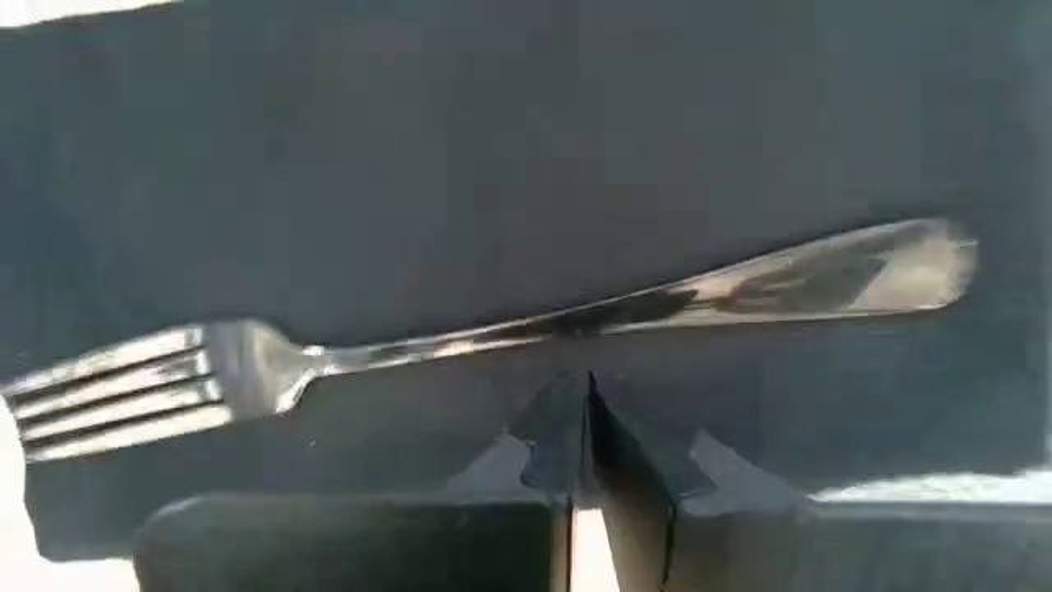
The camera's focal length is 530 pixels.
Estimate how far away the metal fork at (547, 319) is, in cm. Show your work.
Physical span: about 22.0 cm
Edges: (16, 411), (977, 245)
Span in pixels = sqrt((977 - 16)^2 + (411 - 245)^2) = 975 px
Depth = focal length * physical span / span in pixels = 530 * 22.0 / 975 = 12.0 cm
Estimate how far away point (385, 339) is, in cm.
11.8
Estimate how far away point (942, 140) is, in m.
0.100
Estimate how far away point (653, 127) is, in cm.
10.4
